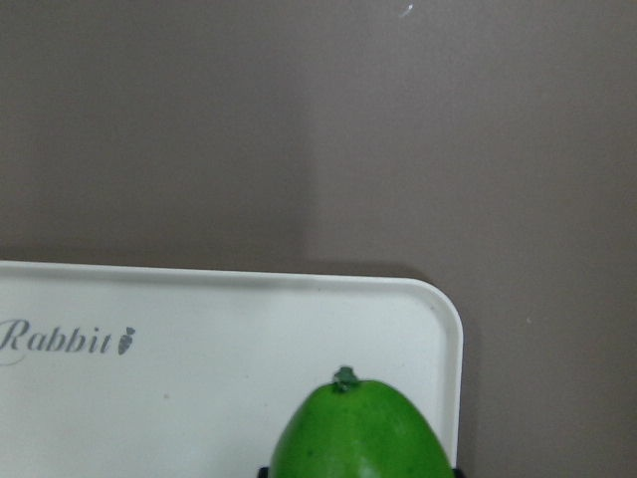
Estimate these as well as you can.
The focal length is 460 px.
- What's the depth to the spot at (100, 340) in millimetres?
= 272
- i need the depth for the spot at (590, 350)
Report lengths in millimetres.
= 283
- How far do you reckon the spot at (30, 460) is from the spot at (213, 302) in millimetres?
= 144
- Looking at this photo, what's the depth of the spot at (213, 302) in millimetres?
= 274
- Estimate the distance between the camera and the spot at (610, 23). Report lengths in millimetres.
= 276
